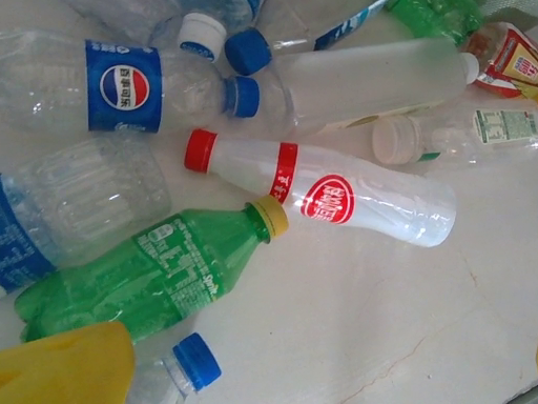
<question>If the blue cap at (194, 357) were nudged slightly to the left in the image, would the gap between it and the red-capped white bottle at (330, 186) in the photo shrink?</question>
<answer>no</answer>
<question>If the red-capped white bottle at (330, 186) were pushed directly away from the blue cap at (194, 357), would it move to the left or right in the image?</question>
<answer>right</answer>
